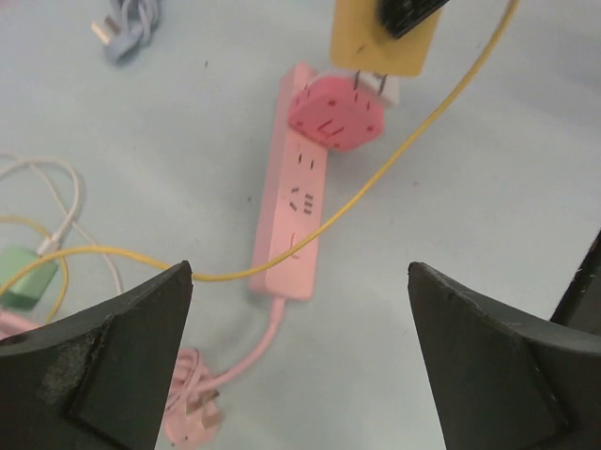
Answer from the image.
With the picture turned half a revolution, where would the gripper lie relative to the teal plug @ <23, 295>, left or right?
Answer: Left
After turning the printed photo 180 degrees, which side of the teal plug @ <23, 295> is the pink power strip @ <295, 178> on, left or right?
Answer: Left
